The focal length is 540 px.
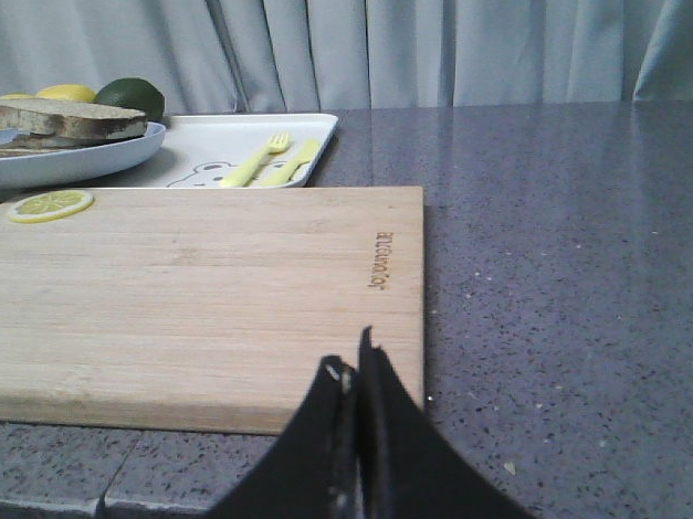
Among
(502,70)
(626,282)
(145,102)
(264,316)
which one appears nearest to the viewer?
(264,316)

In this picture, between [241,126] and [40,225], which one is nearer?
[40,225]

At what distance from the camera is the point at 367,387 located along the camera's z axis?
97 mm

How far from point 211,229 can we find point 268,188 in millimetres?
80

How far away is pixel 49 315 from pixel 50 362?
0.04 meters

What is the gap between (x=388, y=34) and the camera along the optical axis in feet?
2.30

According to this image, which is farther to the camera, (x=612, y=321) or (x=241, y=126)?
(x=241, y=126)

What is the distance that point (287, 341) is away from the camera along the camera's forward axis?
24.5 centimetres

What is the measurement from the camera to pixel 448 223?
39.1cm

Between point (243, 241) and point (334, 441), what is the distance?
0.27m

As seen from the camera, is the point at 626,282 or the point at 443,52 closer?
the point at 626,282

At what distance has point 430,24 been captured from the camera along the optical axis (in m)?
0.70

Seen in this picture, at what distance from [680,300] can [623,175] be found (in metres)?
0.21

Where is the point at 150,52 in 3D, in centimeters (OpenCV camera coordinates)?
(-27.3, -28.9, 75.8)

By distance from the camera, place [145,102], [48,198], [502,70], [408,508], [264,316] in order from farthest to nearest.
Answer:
[502,70] > [145,102] > [48,198] > [264,316] > [408,508]

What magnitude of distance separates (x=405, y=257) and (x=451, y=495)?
0.812 feet

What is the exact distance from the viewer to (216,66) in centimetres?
74.1

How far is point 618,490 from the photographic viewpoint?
187mm

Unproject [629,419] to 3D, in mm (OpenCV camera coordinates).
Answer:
(110, 62, 216)

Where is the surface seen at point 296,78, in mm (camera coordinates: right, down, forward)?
(-68, -248, 743)

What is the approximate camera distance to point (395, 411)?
88 millimetres

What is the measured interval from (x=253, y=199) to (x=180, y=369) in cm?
19.8

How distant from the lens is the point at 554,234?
365 mm
